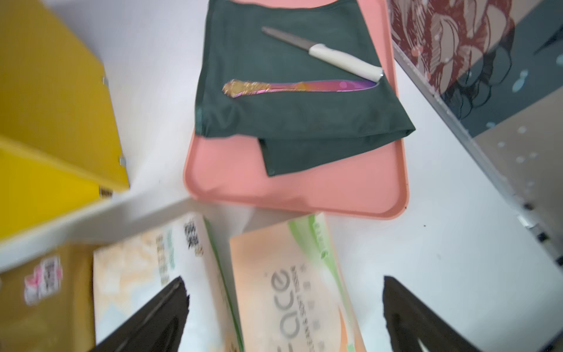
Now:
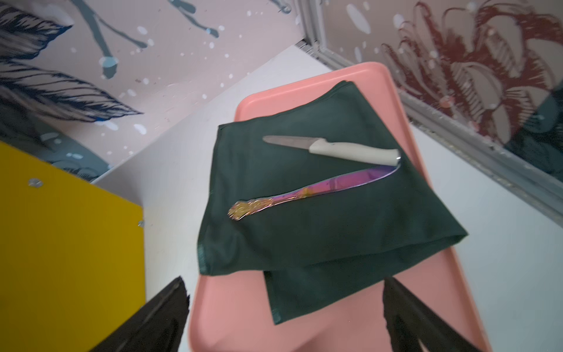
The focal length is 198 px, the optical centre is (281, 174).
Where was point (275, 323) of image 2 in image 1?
[269, 175]
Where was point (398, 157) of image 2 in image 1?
[382, 74]
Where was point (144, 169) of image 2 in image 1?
[98, 23]
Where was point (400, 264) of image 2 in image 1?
[367, 146]
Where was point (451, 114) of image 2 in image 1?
[416, 63]
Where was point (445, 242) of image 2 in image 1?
[399, 134]
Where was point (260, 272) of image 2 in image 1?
[255, 139]
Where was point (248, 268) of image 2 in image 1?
[246, 134]
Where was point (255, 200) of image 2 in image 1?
[252, 82]
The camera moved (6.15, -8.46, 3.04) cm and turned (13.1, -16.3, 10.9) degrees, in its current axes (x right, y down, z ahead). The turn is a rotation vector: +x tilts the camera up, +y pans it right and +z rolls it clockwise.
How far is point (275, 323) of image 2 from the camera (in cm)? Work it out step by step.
In image 1: (269, 175)
Lens distortion: small, but non-square pixels can throw off triangulation
Estimated depth ~ 18.9 cm
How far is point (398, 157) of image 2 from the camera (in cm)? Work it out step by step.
In image 1: (382, 74)
Lens distortion: small, but non-square pixels can throw off triangulation
Estimated depth ~ 22.7 cm
